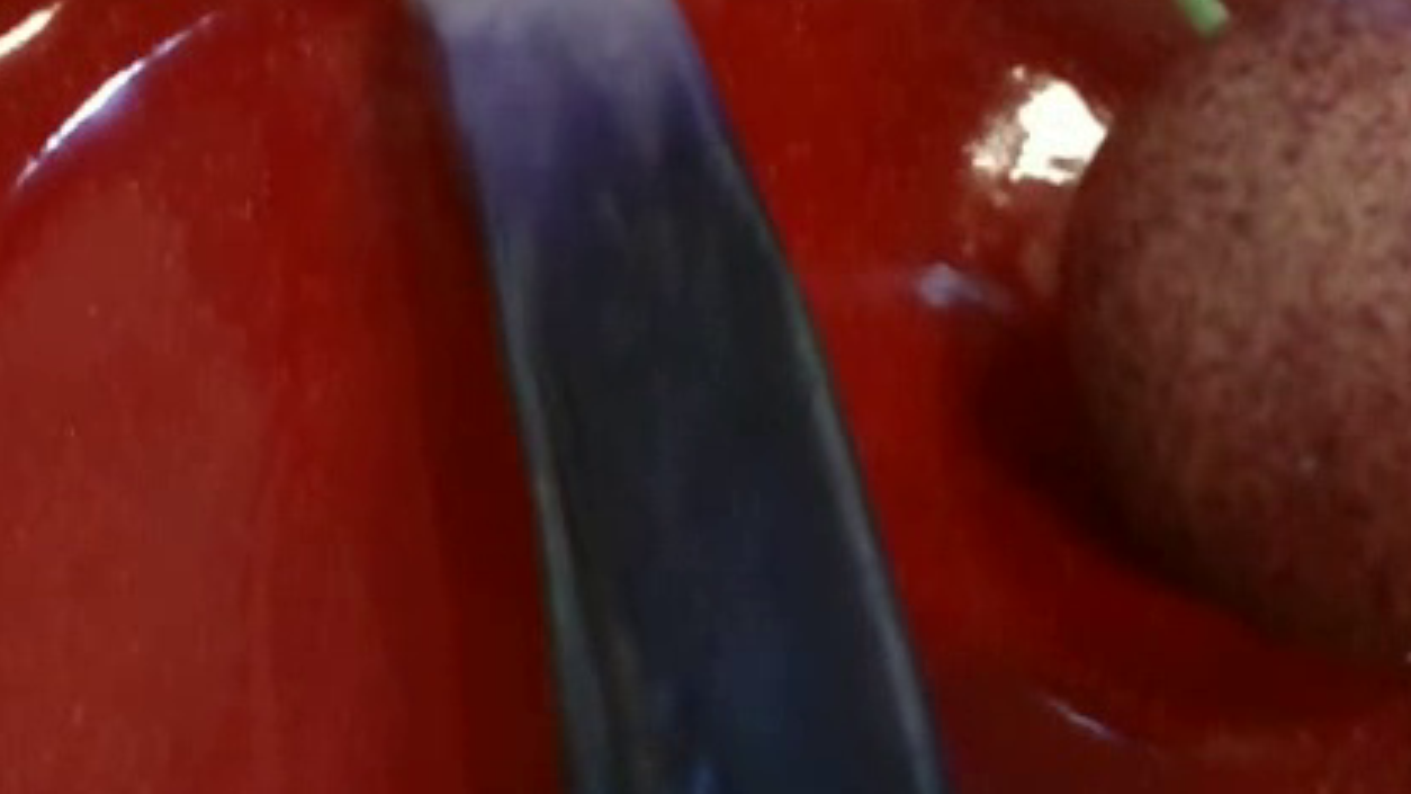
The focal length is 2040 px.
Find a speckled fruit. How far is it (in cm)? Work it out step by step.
Pixel: (1304, 305)
Opposite edges: (1272, 8), (1272, 630)
Apparent size = 630 − 8 = 622 px
True size ≈ 5.9 cm
Depth = focal length × true size / apparent size = 2040 × 5.9 / 622 = 19.4 cm
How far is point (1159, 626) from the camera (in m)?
0.226
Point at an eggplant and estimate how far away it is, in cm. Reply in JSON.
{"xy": [713, 613], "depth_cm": 19.4}
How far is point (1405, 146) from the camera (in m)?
0.180
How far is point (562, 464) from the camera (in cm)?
20.1
